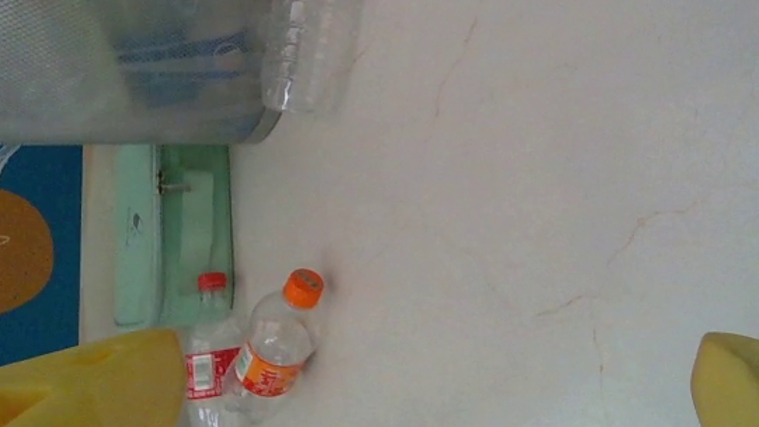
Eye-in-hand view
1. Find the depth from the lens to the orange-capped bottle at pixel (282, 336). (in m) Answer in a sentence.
Looking through the camera, the orange-capped bottle at pixel (282, 336) is about 0.457 m away.
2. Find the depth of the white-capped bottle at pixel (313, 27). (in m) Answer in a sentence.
Looking through the camera, the white-capped bottle at pixel (313, 27) is about 0.434 m away.
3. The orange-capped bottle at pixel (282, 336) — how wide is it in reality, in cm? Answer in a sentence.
The estimated width of the orange-capped bottle at pixel (282, 336) is 5.4 cm.
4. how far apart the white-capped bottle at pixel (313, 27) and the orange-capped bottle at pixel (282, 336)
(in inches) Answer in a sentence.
A straight line from the white-capped bottle at pixel (313, 27) to the orange-capped bottle at pixel (282, 336) would be 10.0 in long.
